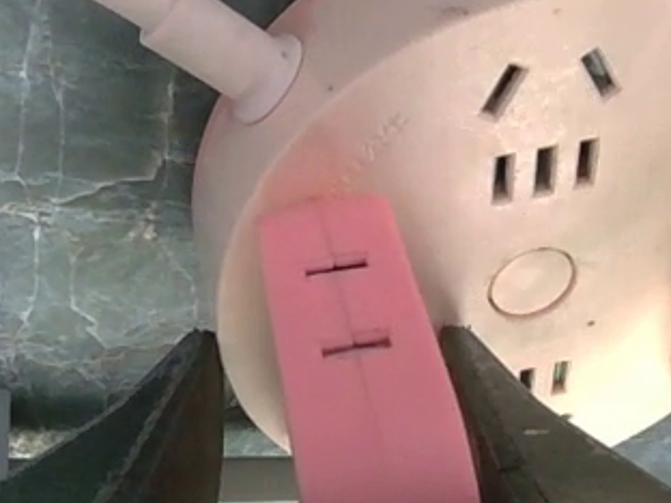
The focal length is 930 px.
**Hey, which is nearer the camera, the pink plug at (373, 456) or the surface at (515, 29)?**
The nearer one is the pink plug at (373, 456).

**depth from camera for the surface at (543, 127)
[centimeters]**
The surface at (543, 127) sits about 12.6 centimeters away.

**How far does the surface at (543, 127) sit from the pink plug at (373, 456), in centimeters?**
It's about 5.5 centimeters.

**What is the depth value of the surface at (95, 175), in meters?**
The surface at (95, 175) sits about 0.150 meters away.

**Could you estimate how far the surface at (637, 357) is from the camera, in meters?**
It's roughly 0.161 meters from the lens.

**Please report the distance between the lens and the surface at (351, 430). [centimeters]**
It's roughly 9.7 centimeters from the lens.

